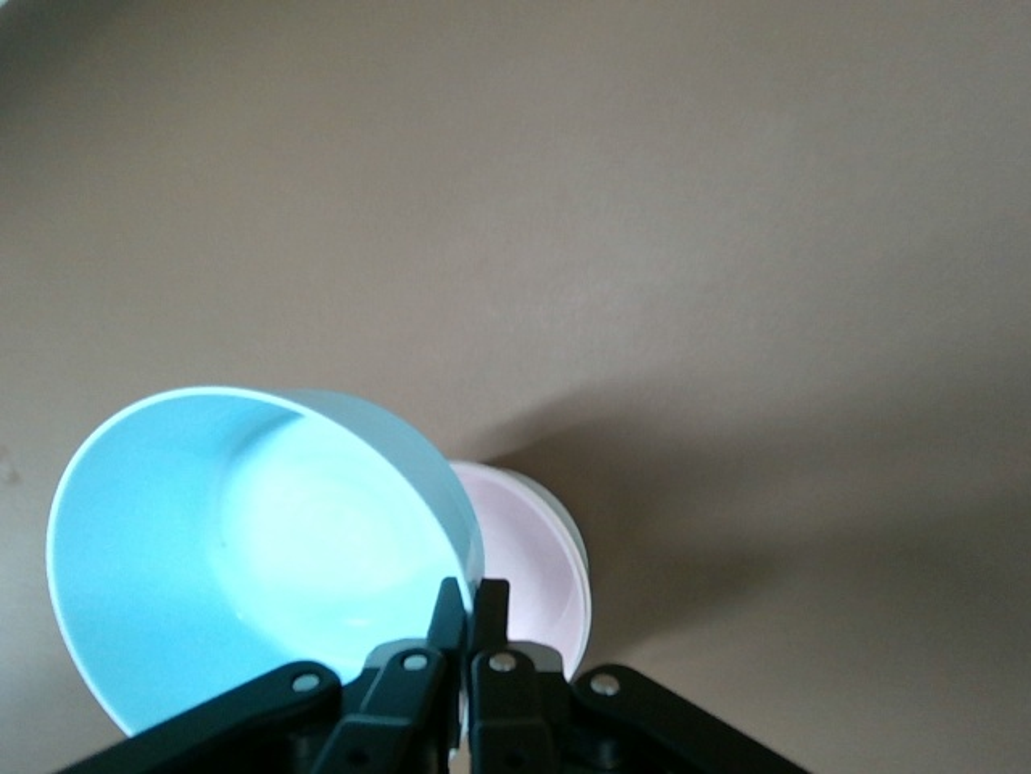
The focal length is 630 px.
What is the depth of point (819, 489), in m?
0.27
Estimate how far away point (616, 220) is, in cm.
28.9
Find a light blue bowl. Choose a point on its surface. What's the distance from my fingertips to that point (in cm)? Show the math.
Where the fingertips would meet: pixel (478, 616), depth ≈ 16.4 cm
Light blue bowl: pixel (242, 532), depth ≈ 19.6 cm
Forward = object depth − fingertip depth = 19.6 − 16.4 = 3.2 cm
Right of the fingertips ≈ -7.7 cm
Down from the fingertips ≈ -1.4 cm
Straight-line distance = √(forward² + right² + down²) = √(3.2² + (-7.7)² + (-1.4)²) = 8.5 cm
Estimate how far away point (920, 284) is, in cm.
25.0
